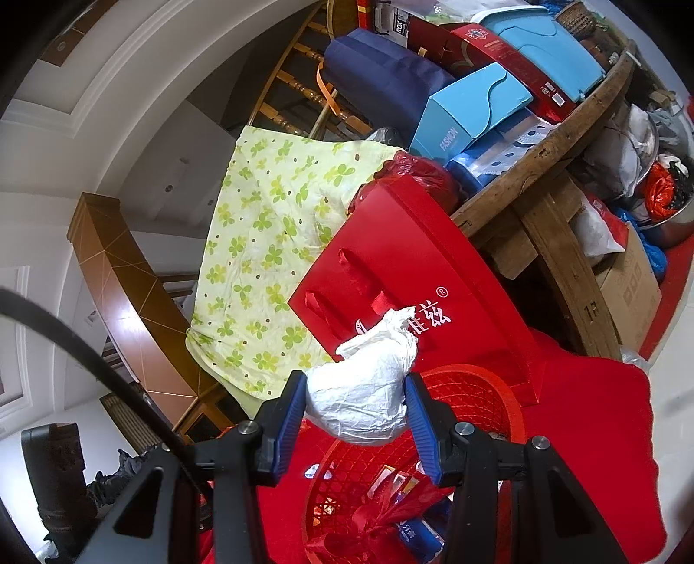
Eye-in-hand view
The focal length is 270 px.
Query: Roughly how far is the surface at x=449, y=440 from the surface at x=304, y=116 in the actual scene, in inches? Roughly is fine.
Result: 178in
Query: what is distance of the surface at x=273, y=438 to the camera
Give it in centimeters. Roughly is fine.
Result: 7cm
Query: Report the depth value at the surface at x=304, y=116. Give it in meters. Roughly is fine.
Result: 3.36m
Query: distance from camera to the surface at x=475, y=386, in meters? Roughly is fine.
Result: 0.24m
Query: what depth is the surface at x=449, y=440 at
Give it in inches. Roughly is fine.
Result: 3in
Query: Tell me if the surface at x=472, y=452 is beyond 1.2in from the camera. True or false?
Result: True
